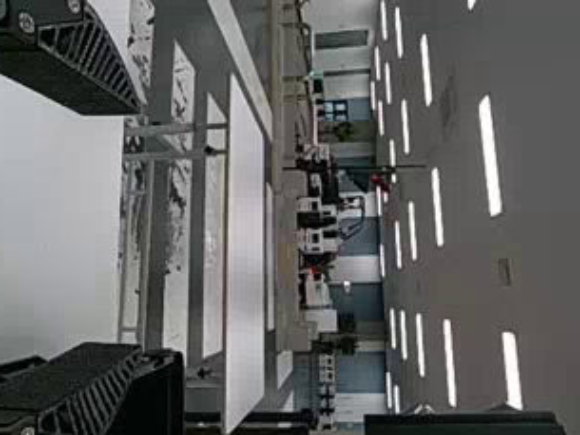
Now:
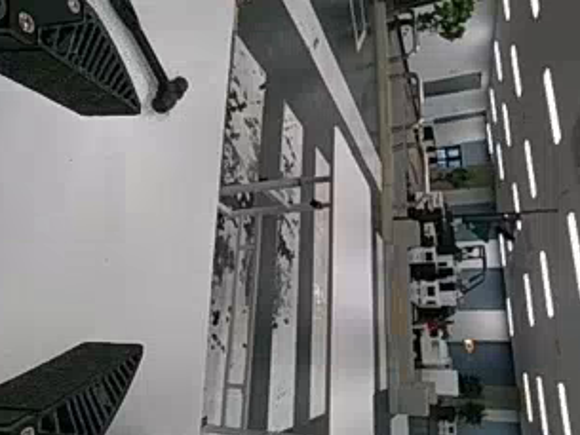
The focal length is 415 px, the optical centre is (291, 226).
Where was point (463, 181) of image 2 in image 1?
[347, 135]
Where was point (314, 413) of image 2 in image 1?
[207, 354]
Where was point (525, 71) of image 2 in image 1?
[407, 34]
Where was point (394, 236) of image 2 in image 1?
[284, 186]
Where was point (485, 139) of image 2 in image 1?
[369, 96]
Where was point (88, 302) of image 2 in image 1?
[6, 234]
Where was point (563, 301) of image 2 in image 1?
[424, 246]
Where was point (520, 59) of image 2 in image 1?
[402, 22]
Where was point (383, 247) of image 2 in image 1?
[272, 197]
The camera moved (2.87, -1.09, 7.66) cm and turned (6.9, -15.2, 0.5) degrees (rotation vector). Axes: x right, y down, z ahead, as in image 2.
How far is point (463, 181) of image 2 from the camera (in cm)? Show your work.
Match in image 1: (347, 135)
Lens distortion: small
Corrected for the turn = (347, 135) rotated by (-6.9, 15.2, -0.5) degrees = (463, 181)
Disparity in x = 463 - 463 = 0 px, too small to triangulate
Estimated depth: about 1051.1 cm
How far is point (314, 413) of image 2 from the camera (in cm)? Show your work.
Match in image 1: (207, 354)
Lens distortion: small
Corrected for the turn = (207, 354) rotated by (-6.9, 15.2, -0.5) degrees = (318, 409)
Disparity in x = 318 - 314 = 4 px, too small to triangulate
Estimated depth: about 311.4 cm
